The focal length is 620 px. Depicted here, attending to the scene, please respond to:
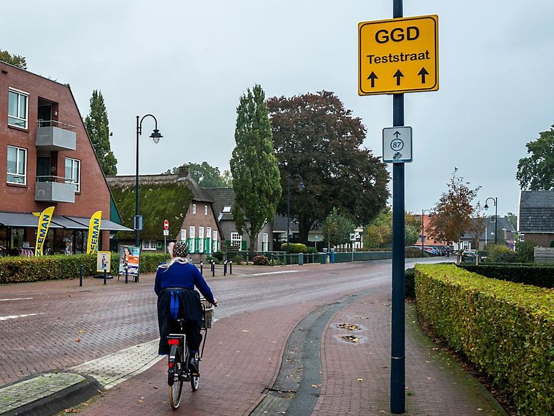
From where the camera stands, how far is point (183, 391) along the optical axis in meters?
7.49

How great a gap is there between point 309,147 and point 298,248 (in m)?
9.05

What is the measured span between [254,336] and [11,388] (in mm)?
5787

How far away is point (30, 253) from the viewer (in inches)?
1189

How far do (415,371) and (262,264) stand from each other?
36066 mm

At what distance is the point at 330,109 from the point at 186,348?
5133 cm

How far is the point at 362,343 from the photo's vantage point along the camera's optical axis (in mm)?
11503

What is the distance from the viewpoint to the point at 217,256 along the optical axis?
47848mm

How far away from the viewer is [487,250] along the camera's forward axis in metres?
56.7

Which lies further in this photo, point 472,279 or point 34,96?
point 34,96

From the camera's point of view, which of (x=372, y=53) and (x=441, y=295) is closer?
(x=372, y=53)

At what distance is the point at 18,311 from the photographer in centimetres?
1491

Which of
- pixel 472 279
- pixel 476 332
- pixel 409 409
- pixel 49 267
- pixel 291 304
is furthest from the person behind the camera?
pixel 49 267

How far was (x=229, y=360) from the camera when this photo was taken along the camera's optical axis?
947 centimetres

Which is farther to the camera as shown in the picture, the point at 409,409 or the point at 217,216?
the point at 217,216

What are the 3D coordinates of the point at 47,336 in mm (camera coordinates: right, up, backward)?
(-4160, -2323, -11388)

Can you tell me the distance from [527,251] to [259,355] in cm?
3287

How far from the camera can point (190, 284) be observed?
273 inches

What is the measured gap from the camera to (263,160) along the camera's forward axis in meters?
48.2

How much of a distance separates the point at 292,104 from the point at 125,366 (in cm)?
5005

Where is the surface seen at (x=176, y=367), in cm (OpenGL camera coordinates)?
(-107, -169, -665)

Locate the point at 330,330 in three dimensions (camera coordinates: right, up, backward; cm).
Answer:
(113, -259, -1314)

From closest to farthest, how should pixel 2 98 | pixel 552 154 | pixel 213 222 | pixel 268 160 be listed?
pixel 2 98, pixel 268 160, pixel 213 222, pixel 552 154
